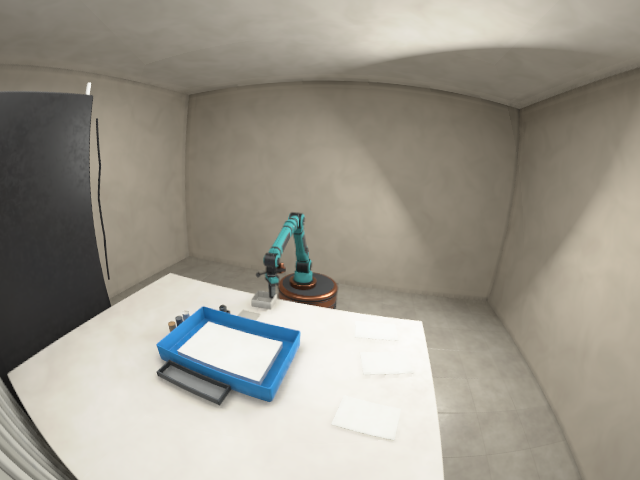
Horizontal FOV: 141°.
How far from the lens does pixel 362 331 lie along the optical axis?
4.455 ft

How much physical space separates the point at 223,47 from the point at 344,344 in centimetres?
258.5

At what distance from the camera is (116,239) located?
253.1cm

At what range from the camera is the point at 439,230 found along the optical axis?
3.057 meters

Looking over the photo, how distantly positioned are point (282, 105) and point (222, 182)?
140.5cm

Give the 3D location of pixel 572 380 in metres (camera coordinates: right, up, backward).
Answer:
(1.975, -1.099, -1.108)

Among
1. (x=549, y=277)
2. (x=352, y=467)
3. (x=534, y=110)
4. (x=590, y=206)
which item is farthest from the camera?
(x=534, y=110)

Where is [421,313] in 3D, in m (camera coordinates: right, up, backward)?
(1.215, -0.880, -2.858)

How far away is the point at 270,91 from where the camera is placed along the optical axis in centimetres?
305.0

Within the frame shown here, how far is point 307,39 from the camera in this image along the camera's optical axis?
1738mm

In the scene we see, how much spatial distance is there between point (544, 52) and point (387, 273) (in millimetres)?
3061

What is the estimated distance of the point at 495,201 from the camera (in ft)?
9.105

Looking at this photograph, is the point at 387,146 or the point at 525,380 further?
the point at 387,146

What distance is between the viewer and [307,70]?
252.5 cm

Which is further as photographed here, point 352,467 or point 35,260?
point 35,260

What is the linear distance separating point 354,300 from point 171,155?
3320 mm

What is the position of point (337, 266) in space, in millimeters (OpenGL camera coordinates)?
(238, -360, -3500)

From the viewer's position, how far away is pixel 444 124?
8.834 feet

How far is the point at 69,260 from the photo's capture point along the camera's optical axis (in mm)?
1009

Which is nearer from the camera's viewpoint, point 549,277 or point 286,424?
point 286,424

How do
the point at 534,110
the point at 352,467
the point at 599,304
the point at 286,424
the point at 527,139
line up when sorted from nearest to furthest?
the point at 352,467 < the point at 286,424 < the point at 599,304 < the point at 534,110 < the point at 527,139

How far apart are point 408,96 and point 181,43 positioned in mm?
2554

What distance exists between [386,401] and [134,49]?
3.124 m
